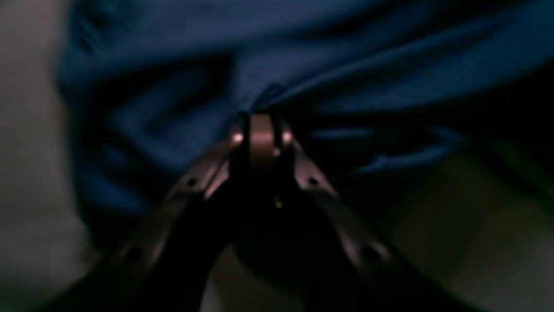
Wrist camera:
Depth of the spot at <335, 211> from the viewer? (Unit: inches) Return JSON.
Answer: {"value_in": 2.9}
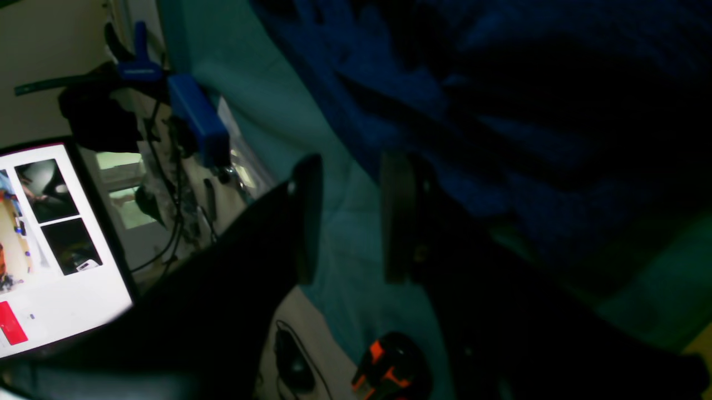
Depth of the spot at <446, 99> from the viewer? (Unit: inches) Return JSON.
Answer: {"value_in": 5.2}
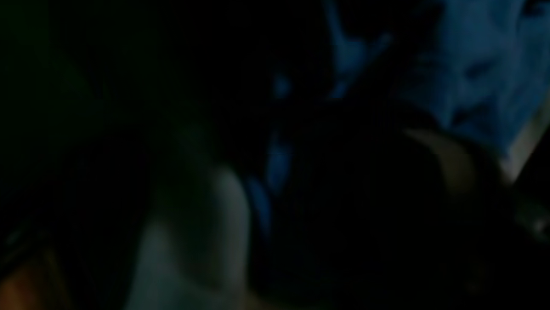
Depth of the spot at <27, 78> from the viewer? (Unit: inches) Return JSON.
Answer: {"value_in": 3.7}
